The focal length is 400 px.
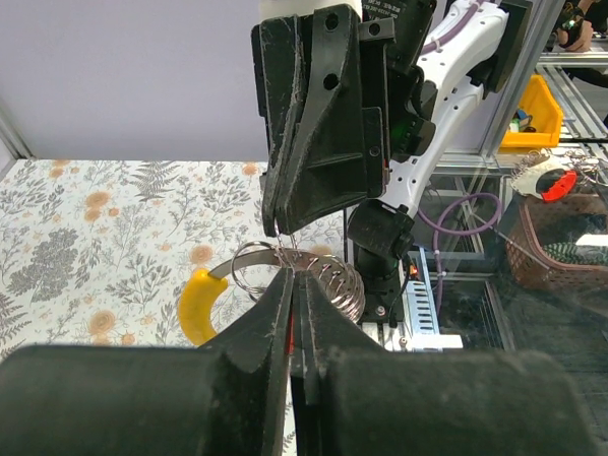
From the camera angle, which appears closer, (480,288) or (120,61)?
(480,288)

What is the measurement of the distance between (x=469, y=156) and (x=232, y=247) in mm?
525

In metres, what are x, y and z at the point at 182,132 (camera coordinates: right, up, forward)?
(-0.259, 0.203, 0.837)

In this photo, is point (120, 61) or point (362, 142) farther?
point (120, 61)

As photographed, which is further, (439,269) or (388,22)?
(439,269)

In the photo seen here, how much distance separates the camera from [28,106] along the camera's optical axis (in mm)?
807

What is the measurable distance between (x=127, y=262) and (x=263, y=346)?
65.6 centimetres

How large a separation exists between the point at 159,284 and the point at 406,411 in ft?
2.144

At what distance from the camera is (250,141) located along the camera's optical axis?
84.7cm

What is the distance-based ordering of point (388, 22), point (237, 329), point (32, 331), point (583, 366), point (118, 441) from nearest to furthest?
point (118, 441) < point (237, 329) < point (388, 22) < point (583, 366) < point (32, 331)

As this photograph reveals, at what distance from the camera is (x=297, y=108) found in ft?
0.624

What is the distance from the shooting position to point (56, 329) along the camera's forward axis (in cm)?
58.4

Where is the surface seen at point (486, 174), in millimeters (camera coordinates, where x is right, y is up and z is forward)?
(369, 109, 798)

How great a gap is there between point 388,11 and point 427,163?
0.275 m

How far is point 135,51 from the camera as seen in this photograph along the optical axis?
2.339ft

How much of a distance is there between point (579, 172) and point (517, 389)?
3.086 ft

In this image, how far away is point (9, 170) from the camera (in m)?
0.831

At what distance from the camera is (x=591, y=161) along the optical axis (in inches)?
31.95

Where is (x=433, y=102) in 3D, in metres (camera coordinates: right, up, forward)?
(0.122, 0.118, 0.371)

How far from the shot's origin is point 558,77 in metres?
1.040

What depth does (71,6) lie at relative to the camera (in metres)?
0.660

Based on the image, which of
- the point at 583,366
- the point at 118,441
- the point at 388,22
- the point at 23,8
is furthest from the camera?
the point at 23,8

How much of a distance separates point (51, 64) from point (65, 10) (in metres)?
0.119
